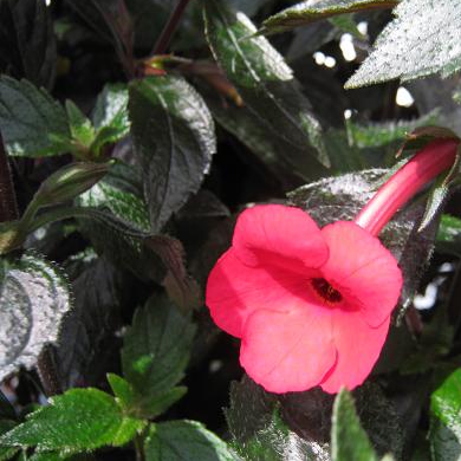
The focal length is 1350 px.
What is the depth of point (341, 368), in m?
0.191
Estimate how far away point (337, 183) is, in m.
0.214
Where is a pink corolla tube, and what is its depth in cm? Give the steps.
Pixel: (316, 285)
Endpoints: (242, 365), (448, 138)
Size in the image = √((448 − 242)² + (365 − 138)²) = 307 px
Physical size ≈ 4.4 cm
Depth = focal length × physical size ÷ size in the image = 1350 × 4.4 ÷ 307 = 19.3 cm
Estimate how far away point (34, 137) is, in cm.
22.6
